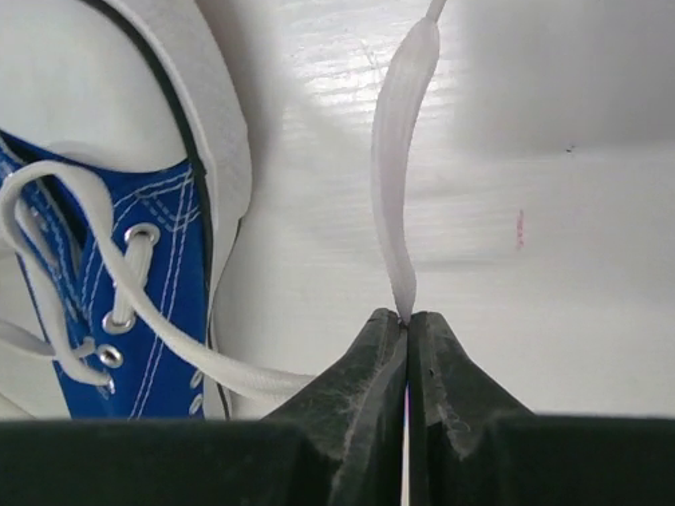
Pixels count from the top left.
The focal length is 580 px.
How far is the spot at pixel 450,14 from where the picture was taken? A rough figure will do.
About 16 centimetres.

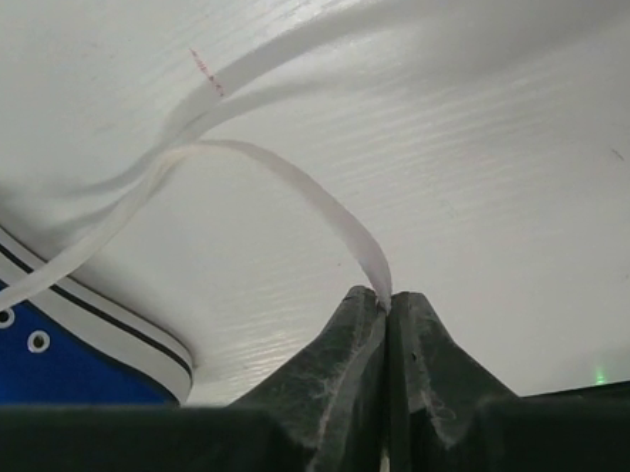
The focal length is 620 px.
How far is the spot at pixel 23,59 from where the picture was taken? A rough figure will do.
About 20 centimetres.

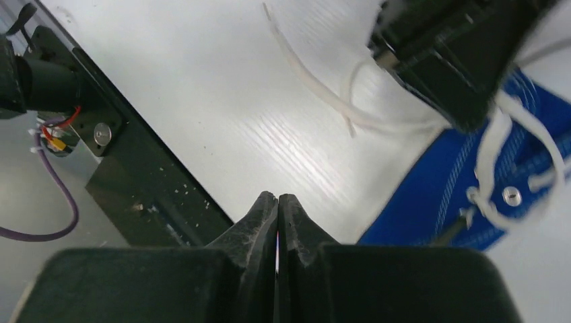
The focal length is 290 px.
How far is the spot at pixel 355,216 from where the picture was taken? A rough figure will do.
About 28 centimetres.

